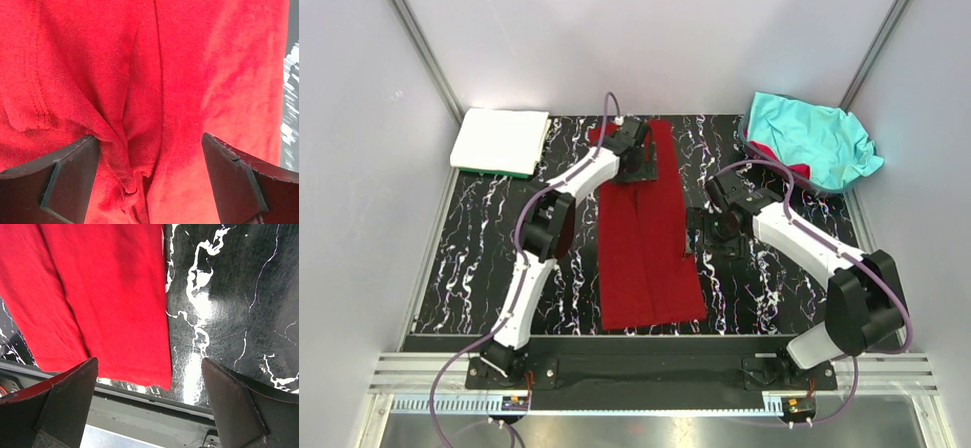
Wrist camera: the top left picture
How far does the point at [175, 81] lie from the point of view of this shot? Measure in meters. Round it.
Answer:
approximately 0.15 m
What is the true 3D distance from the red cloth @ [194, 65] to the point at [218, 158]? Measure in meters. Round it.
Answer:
approximately 0.07 m
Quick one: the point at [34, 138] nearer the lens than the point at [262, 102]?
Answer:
yes
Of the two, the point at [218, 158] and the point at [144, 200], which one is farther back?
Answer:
the point at [144, 200]
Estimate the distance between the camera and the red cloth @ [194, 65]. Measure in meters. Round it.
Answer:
approximately 0.15 m
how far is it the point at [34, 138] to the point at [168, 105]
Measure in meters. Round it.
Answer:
approximately 0.09 m
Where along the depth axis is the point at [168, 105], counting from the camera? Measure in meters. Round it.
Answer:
approximately 0.15 m
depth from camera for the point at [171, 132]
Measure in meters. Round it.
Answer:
approximately 0.15 m
